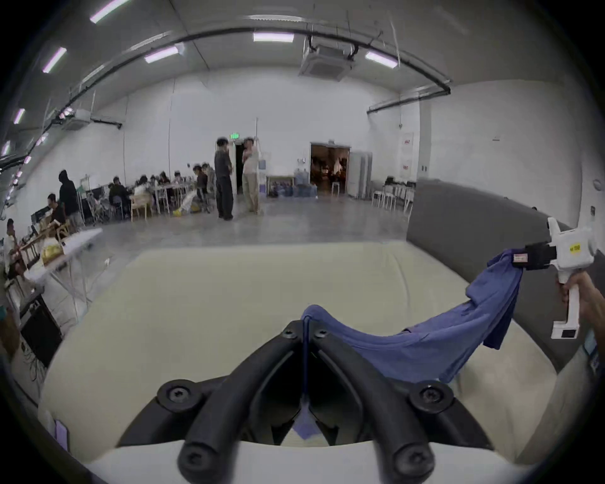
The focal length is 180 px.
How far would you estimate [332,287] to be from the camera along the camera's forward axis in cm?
74.5

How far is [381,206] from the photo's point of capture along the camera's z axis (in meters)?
5.495

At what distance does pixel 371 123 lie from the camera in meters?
6.091

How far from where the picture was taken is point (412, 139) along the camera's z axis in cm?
574.1

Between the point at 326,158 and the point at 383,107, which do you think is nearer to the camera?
the point at 383,107

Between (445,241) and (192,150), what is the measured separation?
740.2 cm

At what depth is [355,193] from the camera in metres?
6.393

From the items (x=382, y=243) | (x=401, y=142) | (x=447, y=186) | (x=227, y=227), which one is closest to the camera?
(x=447, y=186)

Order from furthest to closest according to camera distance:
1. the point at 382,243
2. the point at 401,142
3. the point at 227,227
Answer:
the point at 401,142 → the point at 227,227 → the point at 382,243

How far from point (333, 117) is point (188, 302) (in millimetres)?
7460

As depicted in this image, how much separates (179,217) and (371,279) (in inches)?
170.39

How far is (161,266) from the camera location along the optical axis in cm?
81.2

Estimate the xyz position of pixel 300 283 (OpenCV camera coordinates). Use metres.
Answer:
(-0.009, 0.178, 0.768)

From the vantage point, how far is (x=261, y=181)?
20.080ft

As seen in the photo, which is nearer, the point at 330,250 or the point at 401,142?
the point at 330,250

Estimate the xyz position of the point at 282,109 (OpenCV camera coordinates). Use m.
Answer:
(-0.742, -4.860, 5.375)

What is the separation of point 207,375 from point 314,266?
26.88 inches

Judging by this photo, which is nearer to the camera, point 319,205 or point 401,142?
point 319,205

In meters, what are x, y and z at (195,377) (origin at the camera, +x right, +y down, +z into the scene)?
(-0.281, 0.355, 0.326)

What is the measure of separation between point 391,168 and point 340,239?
6.355 m

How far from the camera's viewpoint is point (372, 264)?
0.930 metres

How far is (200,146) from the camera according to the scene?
5275 millimetres

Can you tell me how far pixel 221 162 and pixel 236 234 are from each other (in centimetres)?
140.7
